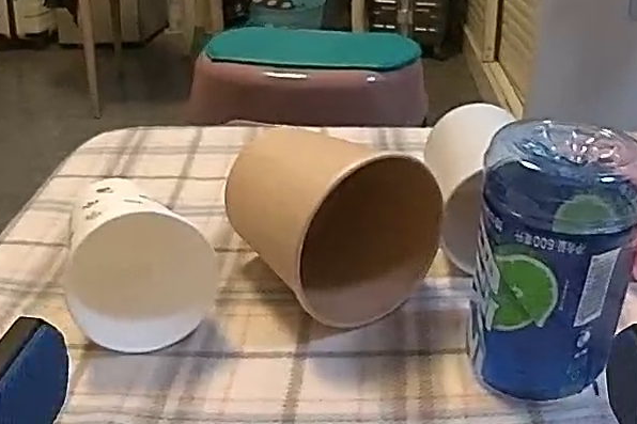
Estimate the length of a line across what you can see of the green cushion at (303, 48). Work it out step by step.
Real size ≈ 31.1 cm
Edge pixels: (207, 44), (420, 53)
Size in the image = sqrt((420 - 207)^2 + (53 - 44)^2) = 213 px
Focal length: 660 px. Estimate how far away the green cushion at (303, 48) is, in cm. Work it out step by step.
Distance from the camera = focal length * real size / size in the image = 660 * 31.1 / 213 = 96.4 cm
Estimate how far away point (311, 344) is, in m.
0.302
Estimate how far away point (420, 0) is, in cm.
244.5
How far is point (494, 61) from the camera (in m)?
2.106
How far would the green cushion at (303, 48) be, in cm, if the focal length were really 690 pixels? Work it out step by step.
Distance from the camera = focal length * real size / size in the image = 690 * 31.1 / 213 = 100.7 cm
